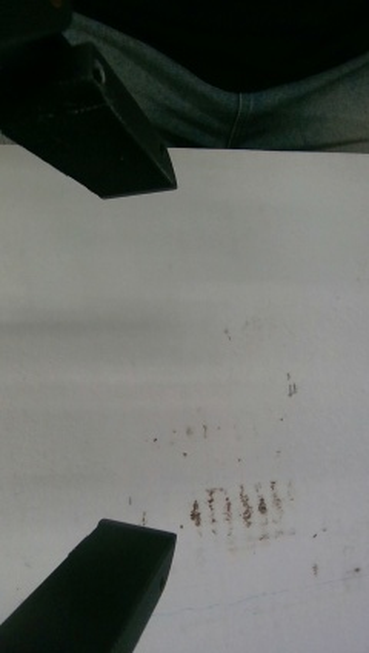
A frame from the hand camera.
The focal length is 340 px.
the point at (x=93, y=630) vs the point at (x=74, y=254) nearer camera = point at (x=93, y=630)
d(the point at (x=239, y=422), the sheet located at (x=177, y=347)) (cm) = 6.5
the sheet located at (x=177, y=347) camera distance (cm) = 21.5
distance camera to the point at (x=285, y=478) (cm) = 22.6
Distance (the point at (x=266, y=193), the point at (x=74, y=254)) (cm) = 13.3
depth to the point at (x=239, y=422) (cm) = 22.1
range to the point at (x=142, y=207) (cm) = 21.2
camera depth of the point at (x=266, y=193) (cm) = 22.4
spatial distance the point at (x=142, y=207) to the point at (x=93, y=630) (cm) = 20.0
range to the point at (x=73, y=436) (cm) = 20.6
